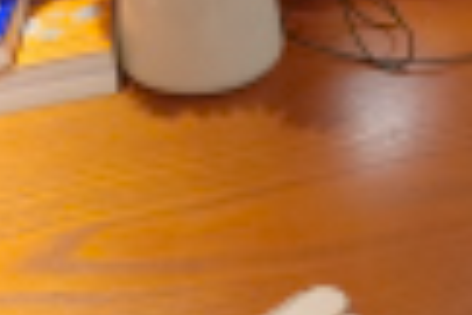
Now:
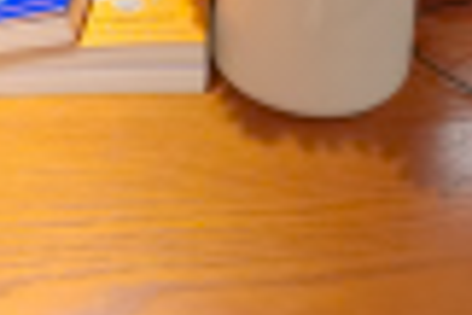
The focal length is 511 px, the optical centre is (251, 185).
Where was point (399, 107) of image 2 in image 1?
[279, 77]
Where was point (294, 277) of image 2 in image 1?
[201, 204]
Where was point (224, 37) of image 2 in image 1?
[126, 46]
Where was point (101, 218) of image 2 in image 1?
[44, 190]
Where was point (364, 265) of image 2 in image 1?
[258, 187]
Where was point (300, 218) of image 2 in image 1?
[202, 164]
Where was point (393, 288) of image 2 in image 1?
[285, 200]
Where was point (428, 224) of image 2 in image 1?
[310, 152]
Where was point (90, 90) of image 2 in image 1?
[27, 105]
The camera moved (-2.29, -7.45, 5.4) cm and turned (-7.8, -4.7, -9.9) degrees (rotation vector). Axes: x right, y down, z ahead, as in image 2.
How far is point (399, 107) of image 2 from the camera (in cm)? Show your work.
Match in image 1: (279, 77)
Lens distortion: too large to triangulate
Estimated depth ~ 30.6 cm
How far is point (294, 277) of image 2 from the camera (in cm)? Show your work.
Match in image 1: (201, 204)
Lens distortion: small
With the camera's turn undone = (201, 204) rotated by (7.8, 4.7, 9.9) degrees = (246, 129)
Shift in y = 129 - 277 = -148 px
Pixels from centre = 129 - 185 = -56 px
Depth = (focal length * move down - pixels from centre * move ahead) / shift = (511 * (-7.45) - (-56) * 5.4) / (-148) = (-3806.95 - (-302.4)) / (-148) = -3504.55 / (-148) = 23.7 cm
